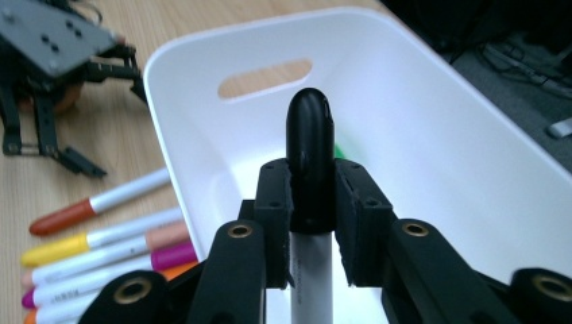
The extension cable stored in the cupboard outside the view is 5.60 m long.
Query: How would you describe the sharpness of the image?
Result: Somewhat soft and slightly blurred.
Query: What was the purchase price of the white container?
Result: The price of the white container cannot be determined from the photo.
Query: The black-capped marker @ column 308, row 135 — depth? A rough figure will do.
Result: 101 millimetres
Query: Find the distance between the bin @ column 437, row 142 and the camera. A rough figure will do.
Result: 215 millimetres
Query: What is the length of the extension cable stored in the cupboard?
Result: The extension cable stored in the cupboard is 5.60 m long.
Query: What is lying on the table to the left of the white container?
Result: Several markers with caps of various colours are lying on the table to the left of the white container.
